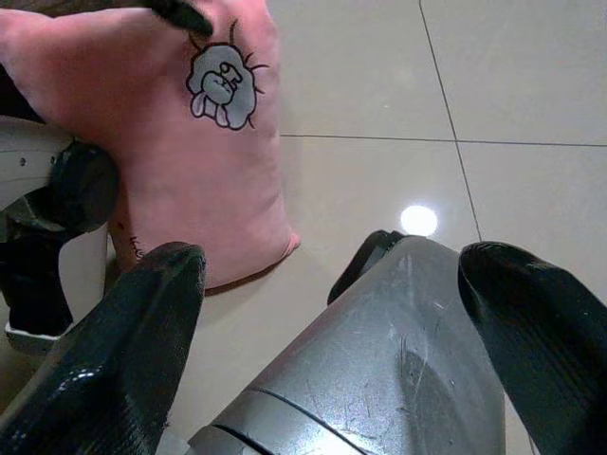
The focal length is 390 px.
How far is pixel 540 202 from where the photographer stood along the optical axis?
2.160 ft

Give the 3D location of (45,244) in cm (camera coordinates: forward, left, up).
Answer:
(36.2, 24.2, -1.7)

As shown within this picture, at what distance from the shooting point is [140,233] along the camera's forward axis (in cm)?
43.2

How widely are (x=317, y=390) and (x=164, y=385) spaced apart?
0.153ft

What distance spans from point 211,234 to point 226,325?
0.534ft

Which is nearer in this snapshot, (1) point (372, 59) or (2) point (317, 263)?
(2) point (317, 263)

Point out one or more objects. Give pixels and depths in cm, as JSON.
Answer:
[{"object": "pillow", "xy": [205, 160], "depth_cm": 40.4}]

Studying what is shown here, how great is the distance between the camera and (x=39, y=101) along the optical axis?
1.109 feet

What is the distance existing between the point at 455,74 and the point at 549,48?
252 millimetres

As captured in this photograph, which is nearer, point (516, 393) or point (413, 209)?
point (516, 393)

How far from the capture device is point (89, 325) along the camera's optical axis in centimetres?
6.2

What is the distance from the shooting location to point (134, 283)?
7.1 cm

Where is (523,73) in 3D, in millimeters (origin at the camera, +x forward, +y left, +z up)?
(850, -495, 342)

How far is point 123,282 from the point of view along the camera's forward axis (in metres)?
0.07

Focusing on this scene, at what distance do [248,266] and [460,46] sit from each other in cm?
75.3

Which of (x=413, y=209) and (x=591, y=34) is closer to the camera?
(x=413, y=209)

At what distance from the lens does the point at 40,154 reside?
31.0 centimetres

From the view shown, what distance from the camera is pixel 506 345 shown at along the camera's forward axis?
7.9 centimetres
